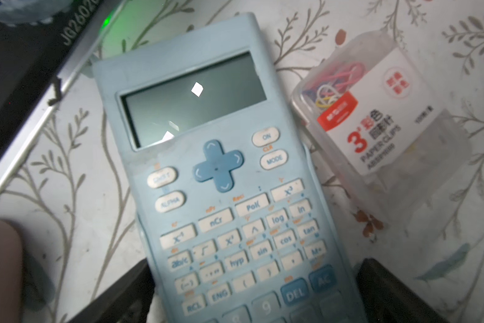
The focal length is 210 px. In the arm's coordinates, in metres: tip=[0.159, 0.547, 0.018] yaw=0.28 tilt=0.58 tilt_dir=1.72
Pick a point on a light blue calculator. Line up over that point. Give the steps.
Light blue calculator: pixel (252, 271)
Going straight down, the gripper lands at: (257, 270)
Offset right in the picture ≈ -0.003 m
Offset up in the picture ≈ 0.004 m
Picture right, in the arm's axes = (cos(yaw), sin(yaw)) = (cos(0.28), sin(0.28)) = (0.961, 0.276)
Picture up, in the arm's axes = (-sin(yaw), cos(yaw)) = (-0.276, 0.961)
Move = offset right × picture right + offset up × picture up = -0.003 × (0.961, 0.276) + 0.004 × (-0.276, 0.961) = (-0.004, 0.003) m
Goal = tip + move = (0.159, 0.547) + (-0.004, 0.003) = (0.155, 0.550) m
Distance to move = √((-0.004)² + 0.003²) = 0.005 m
Already lined up (within 0.02 m)? 0.005 < 0.02, so yes
